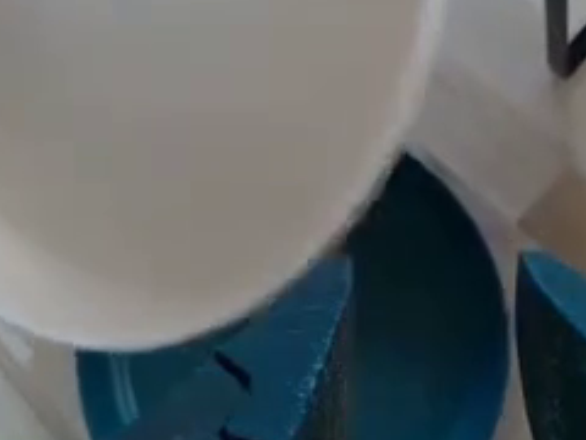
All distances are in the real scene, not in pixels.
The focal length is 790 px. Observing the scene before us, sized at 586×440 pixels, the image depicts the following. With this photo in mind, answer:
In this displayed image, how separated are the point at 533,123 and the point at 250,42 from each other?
0.23 m

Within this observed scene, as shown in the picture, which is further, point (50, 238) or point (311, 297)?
point (50, 238)

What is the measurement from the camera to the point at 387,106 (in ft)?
0.48

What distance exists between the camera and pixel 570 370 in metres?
0.08

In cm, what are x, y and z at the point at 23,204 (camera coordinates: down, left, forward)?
(-0.5, 7.1, 21.8)

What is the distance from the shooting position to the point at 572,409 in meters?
0.08

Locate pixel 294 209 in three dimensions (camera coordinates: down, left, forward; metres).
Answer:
(-0.002, -0.001, 0.164)

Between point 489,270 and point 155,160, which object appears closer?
point 155,160

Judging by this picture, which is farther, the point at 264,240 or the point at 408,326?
the point at 408,326

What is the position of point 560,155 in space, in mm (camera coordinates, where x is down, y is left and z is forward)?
(-31, -128, 366)

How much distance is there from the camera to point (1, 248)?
0.22m

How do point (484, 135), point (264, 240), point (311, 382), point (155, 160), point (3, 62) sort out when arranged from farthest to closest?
point (484, 135), point (3, 62), point (155, 160), point (264, 240), point (311, 382)

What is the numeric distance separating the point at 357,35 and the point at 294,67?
1.8 centimetres

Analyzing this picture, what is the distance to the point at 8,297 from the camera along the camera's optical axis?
0.21 meters

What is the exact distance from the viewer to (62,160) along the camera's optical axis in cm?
21.1

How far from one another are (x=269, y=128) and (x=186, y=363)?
24.2cm

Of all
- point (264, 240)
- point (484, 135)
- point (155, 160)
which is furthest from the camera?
point (484, 135)

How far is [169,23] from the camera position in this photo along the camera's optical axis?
19.0 cm

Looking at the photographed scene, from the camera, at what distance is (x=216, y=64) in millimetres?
182

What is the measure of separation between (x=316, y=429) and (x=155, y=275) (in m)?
0.12

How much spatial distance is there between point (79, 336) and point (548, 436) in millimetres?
130

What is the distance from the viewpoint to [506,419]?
358 mm
